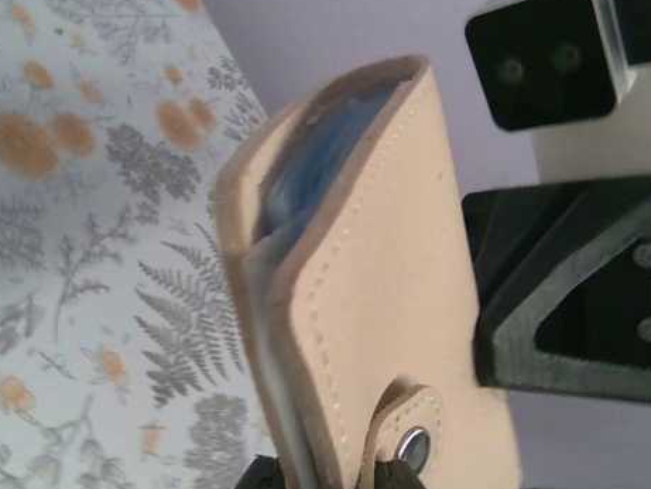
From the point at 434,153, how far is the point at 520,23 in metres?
0.096

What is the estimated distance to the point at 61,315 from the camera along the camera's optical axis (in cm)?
30.8

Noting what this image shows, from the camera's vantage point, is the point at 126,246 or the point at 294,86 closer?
the point at 126,246

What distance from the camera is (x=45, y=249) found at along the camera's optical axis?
0.317m

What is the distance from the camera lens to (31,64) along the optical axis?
366mm

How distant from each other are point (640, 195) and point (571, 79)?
44mm

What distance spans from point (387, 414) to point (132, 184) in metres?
0.330

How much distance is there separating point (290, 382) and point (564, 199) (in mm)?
133

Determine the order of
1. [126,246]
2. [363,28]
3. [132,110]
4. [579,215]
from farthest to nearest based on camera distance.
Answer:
[363,28] → [132,110] → [126,246] → [579,215]

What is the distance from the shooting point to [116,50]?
44.4 cm

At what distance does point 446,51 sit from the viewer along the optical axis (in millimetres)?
601

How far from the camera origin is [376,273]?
0.098m

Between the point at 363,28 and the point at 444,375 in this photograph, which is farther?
the point at 363,28

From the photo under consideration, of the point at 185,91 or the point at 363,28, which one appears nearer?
the point at 185,91

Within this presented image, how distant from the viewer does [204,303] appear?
1.323 ft

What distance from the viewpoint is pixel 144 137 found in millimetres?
426

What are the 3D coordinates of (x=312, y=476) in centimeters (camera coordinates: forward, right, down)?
(8.4, -0.2, 3.2)

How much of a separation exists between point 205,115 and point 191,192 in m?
0.091

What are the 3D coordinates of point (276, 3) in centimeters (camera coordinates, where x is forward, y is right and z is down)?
(63.8, -5.1, -24.7)

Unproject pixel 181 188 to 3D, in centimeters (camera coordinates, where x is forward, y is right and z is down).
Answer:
(43.5, -10.2, -3.9)

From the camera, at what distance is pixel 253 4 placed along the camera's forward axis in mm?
645

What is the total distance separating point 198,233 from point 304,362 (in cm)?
36.1

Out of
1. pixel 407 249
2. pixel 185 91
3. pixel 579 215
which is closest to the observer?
pixel 407 249
